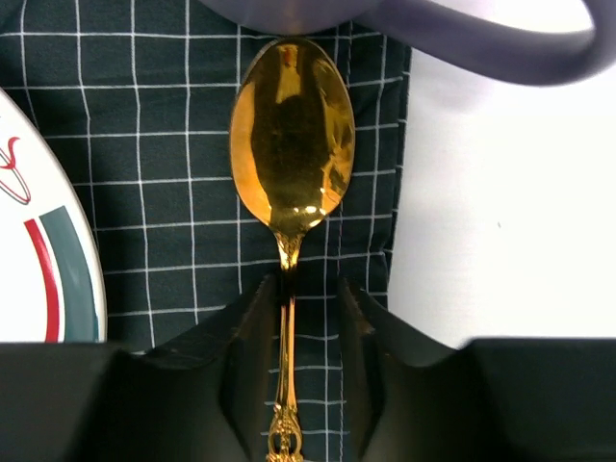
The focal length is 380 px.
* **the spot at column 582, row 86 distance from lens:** 145mm
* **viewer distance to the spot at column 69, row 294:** 131mm
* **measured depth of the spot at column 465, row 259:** 158mm
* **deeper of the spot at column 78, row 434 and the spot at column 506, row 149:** The spot at column 506, row 149
